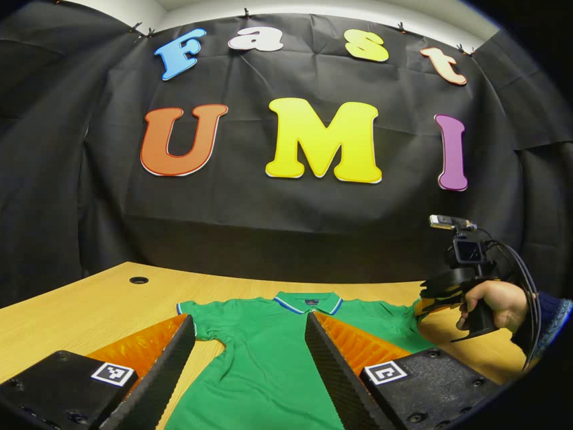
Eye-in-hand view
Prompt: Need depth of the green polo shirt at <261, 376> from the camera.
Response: 217 mm

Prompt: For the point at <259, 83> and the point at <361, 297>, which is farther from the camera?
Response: The point at <259, 83>

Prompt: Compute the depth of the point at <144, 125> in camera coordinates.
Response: 564 mm

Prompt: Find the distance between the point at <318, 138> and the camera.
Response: 610 mm

